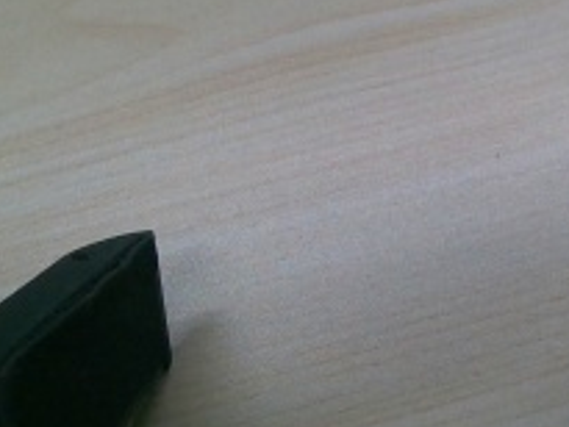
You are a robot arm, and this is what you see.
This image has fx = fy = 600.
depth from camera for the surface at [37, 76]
142 mm
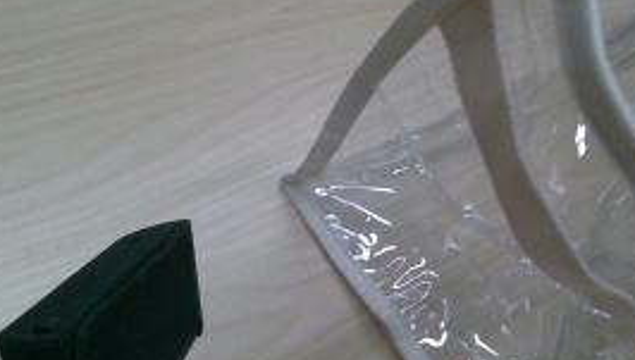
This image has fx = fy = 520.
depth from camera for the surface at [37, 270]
249 mm
